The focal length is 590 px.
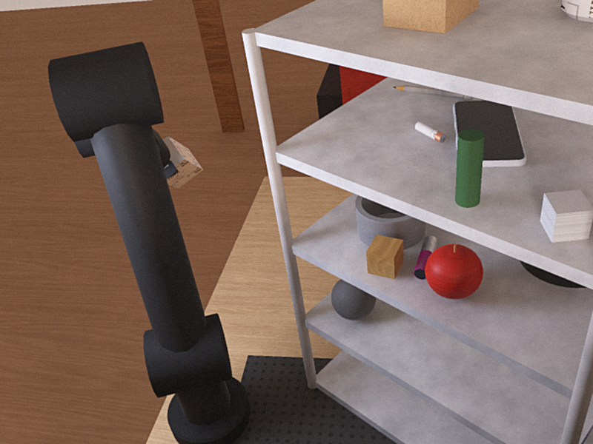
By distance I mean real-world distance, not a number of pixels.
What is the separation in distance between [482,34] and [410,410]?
60.0cm

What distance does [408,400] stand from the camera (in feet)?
3.07

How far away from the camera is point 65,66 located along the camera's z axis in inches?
26.73

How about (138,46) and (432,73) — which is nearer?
(432,73)

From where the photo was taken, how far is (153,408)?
1751 millimetres

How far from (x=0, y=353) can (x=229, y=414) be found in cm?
141.7

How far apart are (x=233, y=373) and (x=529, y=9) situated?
75.0cm

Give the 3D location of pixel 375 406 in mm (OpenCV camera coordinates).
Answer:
(125, 293, 934)

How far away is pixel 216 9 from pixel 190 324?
85.91 inches

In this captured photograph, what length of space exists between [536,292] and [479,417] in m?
0.17

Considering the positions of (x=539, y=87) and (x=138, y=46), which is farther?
(x=138, y=46)

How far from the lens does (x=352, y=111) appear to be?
2.555 ft

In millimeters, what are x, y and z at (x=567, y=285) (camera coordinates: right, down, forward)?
(312, 73, 680)

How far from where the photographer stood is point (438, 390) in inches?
30.26

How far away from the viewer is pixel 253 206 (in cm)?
144.9

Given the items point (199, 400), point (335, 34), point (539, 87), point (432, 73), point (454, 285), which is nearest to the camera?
point (539, 87)

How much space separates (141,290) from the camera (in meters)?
0.81

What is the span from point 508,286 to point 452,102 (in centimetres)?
24.4

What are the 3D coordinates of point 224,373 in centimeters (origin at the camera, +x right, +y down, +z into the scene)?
(-10.2, 21.7, 84.6)

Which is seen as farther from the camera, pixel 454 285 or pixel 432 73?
pixel 454 285

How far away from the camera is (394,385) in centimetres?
96.0

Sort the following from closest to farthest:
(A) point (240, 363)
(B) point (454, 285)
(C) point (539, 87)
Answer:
(C) point (539, 87) < (B) point (454, 285) < (A) point (240, 363)

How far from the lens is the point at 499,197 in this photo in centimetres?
58.9
